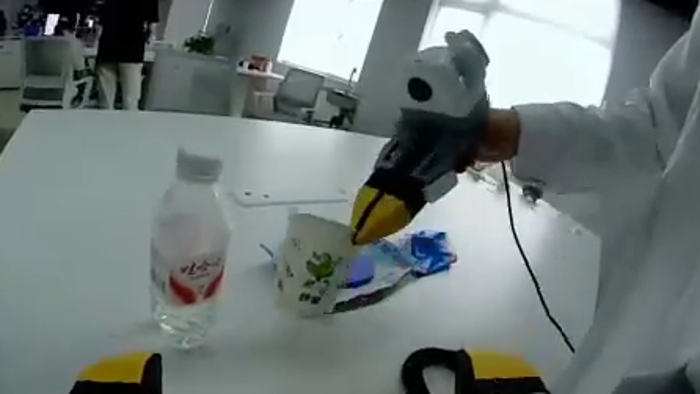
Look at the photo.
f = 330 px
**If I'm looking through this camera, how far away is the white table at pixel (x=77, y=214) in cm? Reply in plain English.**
From the lens, the white table is about 37.7 centimetres away.

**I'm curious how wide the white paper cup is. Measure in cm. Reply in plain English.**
From the image, the width of the white paper cup is estimated at 6.3 centimetres.

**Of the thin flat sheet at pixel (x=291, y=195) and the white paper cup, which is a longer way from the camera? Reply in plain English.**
As for the thin flat sheet and the white paper cup, the farther away is the thin flat sheet.

